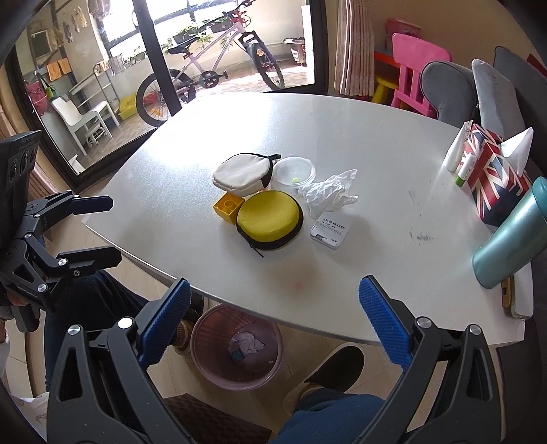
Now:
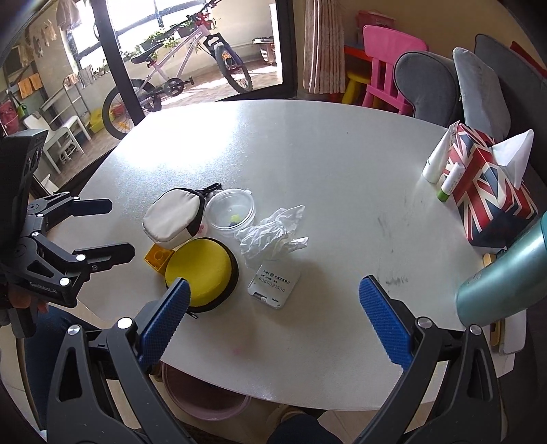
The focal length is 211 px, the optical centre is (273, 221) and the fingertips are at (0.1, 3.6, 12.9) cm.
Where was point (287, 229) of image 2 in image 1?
[344, 185]
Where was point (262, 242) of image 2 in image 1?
[326, 192]
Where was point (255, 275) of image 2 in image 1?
[316, 221]
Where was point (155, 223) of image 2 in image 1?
[228, 176]
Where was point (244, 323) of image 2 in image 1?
[306, 260]
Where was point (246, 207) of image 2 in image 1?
[307, 171]
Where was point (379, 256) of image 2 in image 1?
[411, 218]
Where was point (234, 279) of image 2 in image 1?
[300, 222]
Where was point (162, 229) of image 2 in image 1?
[236, 179]
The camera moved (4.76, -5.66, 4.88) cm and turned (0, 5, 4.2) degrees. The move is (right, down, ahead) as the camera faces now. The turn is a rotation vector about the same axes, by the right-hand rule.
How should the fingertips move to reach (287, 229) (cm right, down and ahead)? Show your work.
In image 1: (344, 185)
Lens distortion: small
Corrected for the turn = (344, 185) rotated by (0, -5, -4.2) degrees = (321, 182)
Disparity in y = 182 - 229 = -47 px
Pixels from centre = 182 - 221 = -39 px
Depth = (focal length * move down - pixels from centre * move ahead) / disparity = (211 * (-5.66) - (-39) * 4.88) / (-47) = (-1194.26 - (-190.32)) / (-47) = -1003.94 / (-47) = 21.4 cm
Right of the camera = (x - centre x) * depth / focal length = (287 - 273) * 21.4 / 211 = 1.4 cm
Down from the camera = (y - centre y) * depth / focal length = (229 - 221) * 21.4 / 211 = 0.8 cm
From the fingertips = (right, down, depth) - fingertips = (1.4, 0.8, 21.4) - (0.1, 3.6, 12.9) = (1.3, -2.8, 8.5) cm
Between the fingers? no
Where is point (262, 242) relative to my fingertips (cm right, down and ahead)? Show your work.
In image 1: (326, 192)
Lens distortion: small
Corrected for the turn = (326, 192) rotated by (0, -5, -4.2) degrees = (305, 189)
Disparity in y = 189 - 242 = -53 px
Pixels from centre = 189 - 221 = -32 px
Depth = (focal length * move down - pixels from centre * move ahead) / disparity = (211 * (-5.66) - (-32) * 4.88) / (-53) = (-1194.26 - (-156.16)) / (-53) = -1038.1 / (-53) = 19.6 cm
Right of the camera = (x - centre x) * depth / focal length = (262 - 273) * 19.6 / 211 = -1.0 cm
Down from the camera = (y - centre y) * depth / focal length = (242 - 221) * 19.6 / 211 = 2.0 cm
From the fingertips = (right, down, depth) - fingertips = (-1.0, 2.0, 19.6) - (0.1, 3.6, 12.9) = (-1.1, -1.6, 6.7) cm
Between the fingers? no
